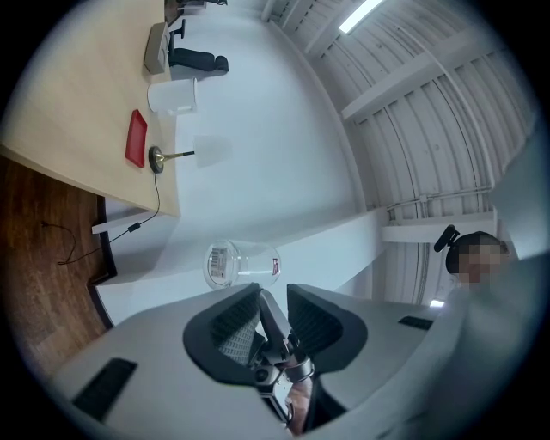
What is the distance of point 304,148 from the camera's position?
4.399ft

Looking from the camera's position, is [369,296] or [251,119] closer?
[251,119]

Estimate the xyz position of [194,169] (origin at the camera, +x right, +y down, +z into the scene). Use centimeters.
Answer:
(-62.3, -38.5, 92.3)

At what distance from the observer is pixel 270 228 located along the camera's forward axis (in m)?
1.117

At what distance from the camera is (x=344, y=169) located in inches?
61.48

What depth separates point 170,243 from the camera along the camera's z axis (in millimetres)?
811

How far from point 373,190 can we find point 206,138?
6.852 feet

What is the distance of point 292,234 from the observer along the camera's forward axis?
1.188 meters

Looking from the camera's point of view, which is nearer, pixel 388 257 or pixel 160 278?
pixel 160 278

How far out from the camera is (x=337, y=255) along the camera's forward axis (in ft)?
3.444

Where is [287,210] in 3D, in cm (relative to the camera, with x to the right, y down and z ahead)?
(13.8, -7.0, 119.4)

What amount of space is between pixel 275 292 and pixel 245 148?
1.204 m

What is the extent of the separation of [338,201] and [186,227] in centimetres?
156.2

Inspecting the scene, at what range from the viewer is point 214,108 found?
1.007 meters

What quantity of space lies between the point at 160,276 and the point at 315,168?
164.3 centimetres

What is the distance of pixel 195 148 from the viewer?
52.4 cm

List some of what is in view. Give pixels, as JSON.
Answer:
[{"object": "cup", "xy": [243, 263]}]
